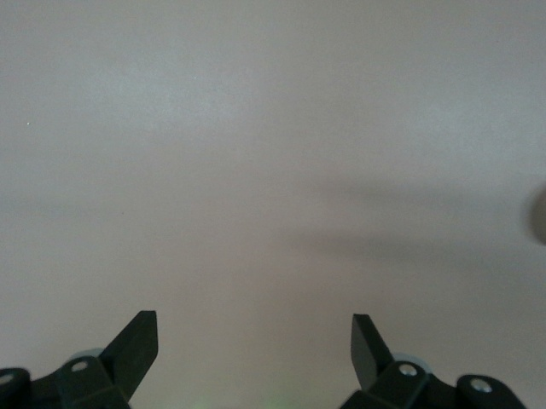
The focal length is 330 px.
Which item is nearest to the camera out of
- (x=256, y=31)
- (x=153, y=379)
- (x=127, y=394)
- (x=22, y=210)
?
(x=127, y=394)

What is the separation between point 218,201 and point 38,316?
40.2 centimetres

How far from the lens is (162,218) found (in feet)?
1.854

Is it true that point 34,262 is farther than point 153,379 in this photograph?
No

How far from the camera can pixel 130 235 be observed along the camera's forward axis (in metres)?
0.571

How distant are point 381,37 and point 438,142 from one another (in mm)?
188

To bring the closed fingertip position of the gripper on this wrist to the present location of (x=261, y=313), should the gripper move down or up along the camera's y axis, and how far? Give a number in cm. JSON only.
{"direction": "down", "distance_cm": 12.7}

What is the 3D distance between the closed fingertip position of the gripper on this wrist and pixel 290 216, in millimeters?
402

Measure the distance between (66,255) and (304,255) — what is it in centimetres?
41.8

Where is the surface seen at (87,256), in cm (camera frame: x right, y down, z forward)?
(-33.2, 8.6, 58.0)

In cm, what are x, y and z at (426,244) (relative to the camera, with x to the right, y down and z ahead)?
(25.9, 6.2, 56.7)

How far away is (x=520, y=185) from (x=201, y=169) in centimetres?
53.2

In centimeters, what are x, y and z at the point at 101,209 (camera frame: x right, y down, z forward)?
(-29.9, 0.2, 56.4)

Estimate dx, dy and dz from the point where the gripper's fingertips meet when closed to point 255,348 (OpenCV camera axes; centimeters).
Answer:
(-2.7, 19.8, 44.4)

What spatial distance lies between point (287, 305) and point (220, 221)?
0.191 m

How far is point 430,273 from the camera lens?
0.577 metres

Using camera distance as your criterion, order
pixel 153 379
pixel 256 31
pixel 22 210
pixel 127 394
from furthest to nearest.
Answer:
pixel 153 379 > pixel 22 210 > pixel 256 31 > pixel 127 394

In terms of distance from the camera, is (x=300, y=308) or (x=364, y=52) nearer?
(x=364, y=52)

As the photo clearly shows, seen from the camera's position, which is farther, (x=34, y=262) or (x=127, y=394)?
(x=34, y=262)

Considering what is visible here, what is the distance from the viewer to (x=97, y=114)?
53.4cm

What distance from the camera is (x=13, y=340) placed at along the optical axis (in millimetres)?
612

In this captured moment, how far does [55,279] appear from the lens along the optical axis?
0.589m

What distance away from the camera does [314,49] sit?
0.512m

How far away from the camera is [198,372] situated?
62.0cm

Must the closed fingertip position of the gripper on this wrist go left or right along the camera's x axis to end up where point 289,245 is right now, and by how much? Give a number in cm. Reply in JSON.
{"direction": "right", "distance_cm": 3.4}

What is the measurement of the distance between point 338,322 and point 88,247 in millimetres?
464

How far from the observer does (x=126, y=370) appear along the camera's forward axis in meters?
0.123
